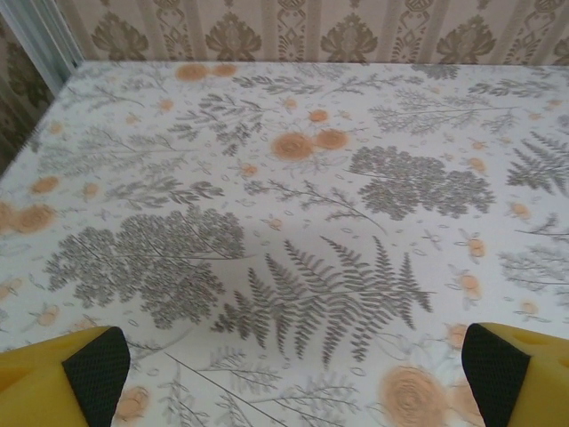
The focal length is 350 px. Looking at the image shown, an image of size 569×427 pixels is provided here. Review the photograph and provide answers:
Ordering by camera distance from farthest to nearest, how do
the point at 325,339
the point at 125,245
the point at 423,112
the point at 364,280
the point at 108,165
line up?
1. the point at 423,112
2. the point at 108,165
3. the point at 125,245
4. the point at 364,280
5. the point at 325,339

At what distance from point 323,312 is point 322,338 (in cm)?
1.8

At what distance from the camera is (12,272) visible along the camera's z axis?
0.27 metres

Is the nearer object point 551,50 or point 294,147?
point 294,147

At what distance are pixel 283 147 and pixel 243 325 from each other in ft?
0.60

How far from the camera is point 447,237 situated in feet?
0.94

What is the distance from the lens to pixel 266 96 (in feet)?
1.31

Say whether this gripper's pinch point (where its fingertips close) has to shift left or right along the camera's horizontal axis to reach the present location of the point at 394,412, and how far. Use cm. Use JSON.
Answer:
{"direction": "right", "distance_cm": 6.4}

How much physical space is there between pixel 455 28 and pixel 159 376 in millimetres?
464

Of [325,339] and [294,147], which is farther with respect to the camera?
[294,147]

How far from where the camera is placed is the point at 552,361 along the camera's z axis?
0.222ft

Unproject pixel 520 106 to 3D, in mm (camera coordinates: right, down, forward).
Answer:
(262, -121, 386)

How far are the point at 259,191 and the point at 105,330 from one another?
9.32 inches

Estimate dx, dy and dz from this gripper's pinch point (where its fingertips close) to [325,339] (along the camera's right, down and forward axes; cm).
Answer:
(2.5, 5.2, 14.5)

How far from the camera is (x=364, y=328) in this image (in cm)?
24.3

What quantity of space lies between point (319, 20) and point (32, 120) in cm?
36.0

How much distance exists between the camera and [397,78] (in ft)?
1.37

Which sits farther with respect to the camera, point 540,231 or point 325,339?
point 540,231

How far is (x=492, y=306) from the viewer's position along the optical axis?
25.2cm

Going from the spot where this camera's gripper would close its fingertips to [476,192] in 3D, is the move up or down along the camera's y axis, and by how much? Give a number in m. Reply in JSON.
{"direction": "up", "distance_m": 0.054}

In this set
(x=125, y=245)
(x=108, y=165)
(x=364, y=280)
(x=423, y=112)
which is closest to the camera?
(x=364, y=280)

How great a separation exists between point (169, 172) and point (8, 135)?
0.20m

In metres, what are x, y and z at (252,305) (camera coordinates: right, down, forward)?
(-0.026, 0.067, 0.254)

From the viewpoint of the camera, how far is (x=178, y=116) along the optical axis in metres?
0.38

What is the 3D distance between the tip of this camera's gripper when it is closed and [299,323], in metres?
0.16

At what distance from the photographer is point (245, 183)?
0.32 meters

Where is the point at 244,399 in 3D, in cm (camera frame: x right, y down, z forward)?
(-2.7, 11.7, 21.7)
